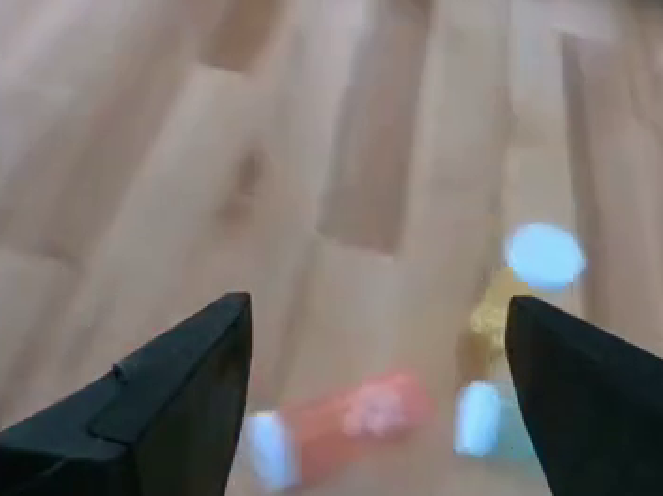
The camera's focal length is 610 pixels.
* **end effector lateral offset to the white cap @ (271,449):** Left 33 millimeters.
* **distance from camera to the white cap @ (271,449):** 210 millimeters.
